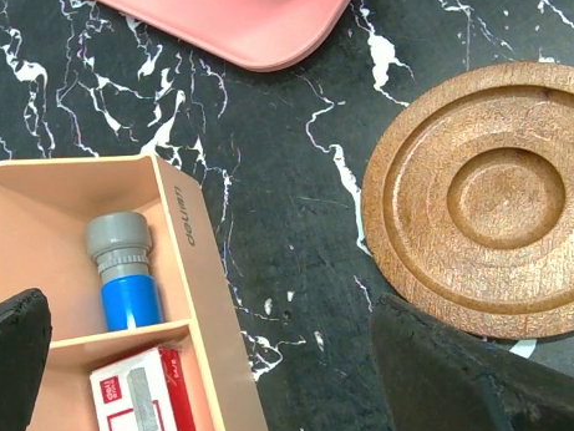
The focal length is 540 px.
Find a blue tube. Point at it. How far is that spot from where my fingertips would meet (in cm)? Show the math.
Where the fingertips would meet: at (208, 304), depth ≈ 14.9 cm
Blue tube: at (128, 304), depth ≈ 25.5 cm
Ahead = object depth − fingertip depth = 25.5 − 14.9 = 10.6 cm
Right of the fingertips ≈ -3.9 cm
Down from the fingertips ≈ 1.3 cm
Distance = √(ahead² + right² + down²) = √(10.6² + (-3.9)² + 1.3²) = 11.4 cm
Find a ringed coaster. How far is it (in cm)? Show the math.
Pixel: (524, 179)
Edge pixels: (524, 62), (524, 338)
Size in the image = 338 − 62 = 276 px
Physical size ≈ 10.7 cm
Distance from the camera = focal length × physical size ÷ size in the image = 540 × 10.7 ÷ 276 = 20.9 cm
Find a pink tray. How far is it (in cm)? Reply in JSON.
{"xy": [250, 11], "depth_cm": 28.8}
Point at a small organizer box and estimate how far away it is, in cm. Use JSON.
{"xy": [8, 223], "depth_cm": 23.3}
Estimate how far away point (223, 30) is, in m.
0.294
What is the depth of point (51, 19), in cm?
37.1
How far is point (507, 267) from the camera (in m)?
0.201
